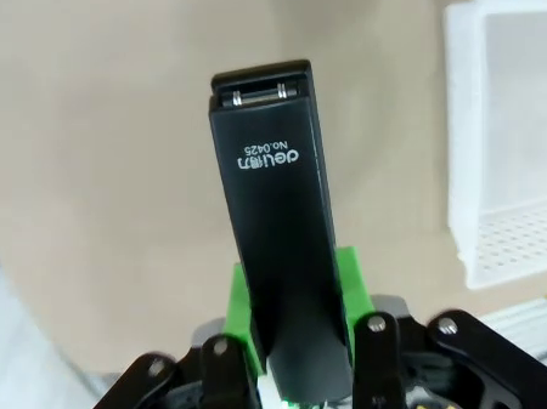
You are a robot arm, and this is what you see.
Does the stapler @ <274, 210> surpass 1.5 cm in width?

yes

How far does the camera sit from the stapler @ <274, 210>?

4.6 in

